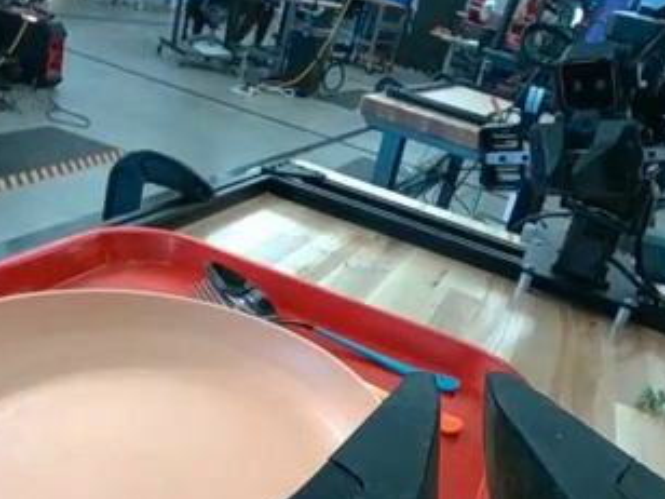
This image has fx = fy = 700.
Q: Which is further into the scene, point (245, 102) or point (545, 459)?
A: point (245, 102)
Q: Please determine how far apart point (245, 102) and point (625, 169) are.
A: 467.7 cm
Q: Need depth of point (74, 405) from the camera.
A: 37.4 cm
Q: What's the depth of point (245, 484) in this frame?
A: 34.6 cm
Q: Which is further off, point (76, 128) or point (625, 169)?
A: point (76, 128)
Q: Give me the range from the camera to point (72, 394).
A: 38.3 cm
